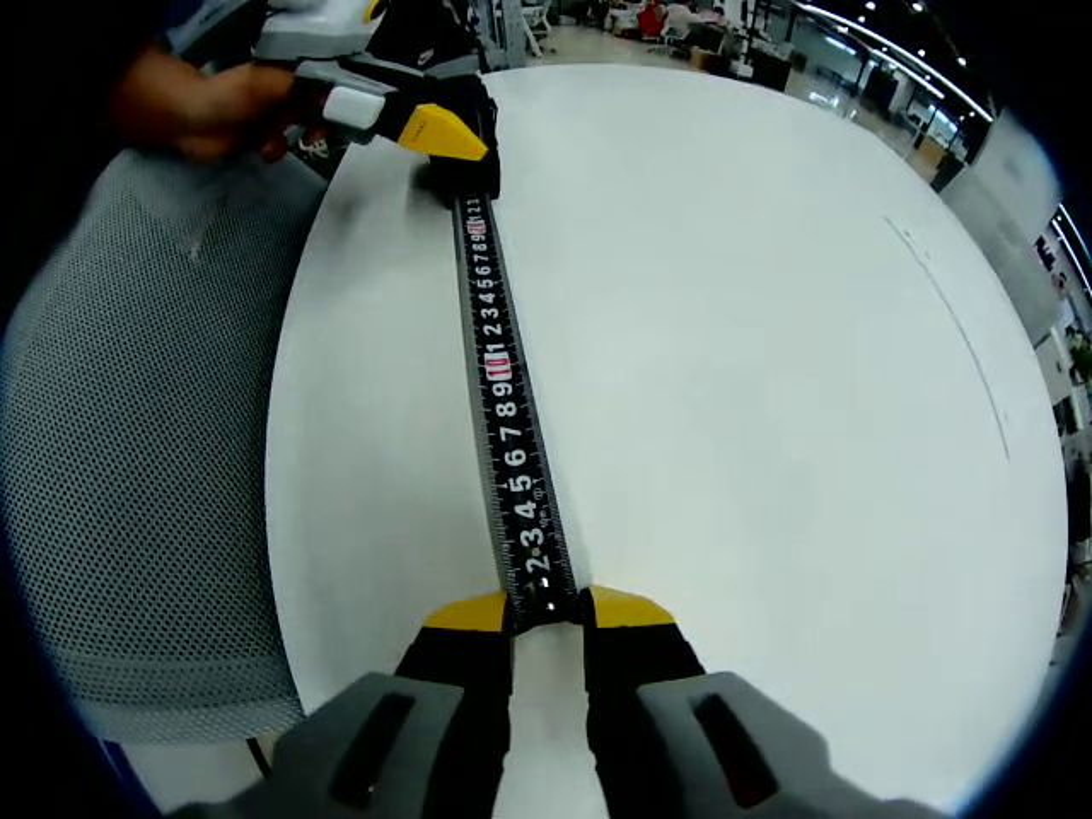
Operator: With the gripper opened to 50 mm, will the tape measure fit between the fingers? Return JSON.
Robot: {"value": true}
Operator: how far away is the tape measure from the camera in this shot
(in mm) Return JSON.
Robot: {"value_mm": 127}
